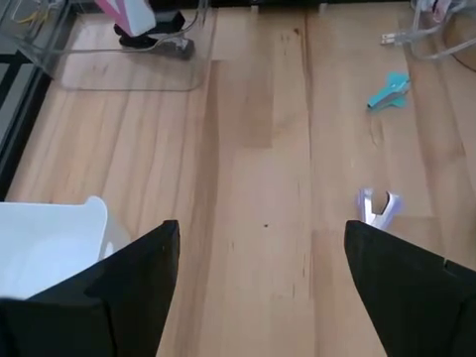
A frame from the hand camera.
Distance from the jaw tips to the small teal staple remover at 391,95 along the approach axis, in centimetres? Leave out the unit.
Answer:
31.6
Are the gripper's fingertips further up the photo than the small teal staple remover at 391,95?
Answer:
no
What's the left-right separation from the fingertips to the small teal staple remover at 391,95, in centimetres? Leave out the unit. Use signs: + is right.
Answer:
18.2
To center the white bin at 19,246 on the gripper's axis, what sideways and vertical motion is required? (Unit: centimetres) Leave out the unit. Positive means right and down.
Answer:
-26.9, 14.6
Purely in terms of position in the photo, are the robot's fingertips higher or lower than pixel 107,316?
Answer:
higher
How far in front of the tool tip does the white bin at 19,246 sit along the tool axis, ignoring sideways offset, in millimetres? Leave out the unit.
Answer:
231
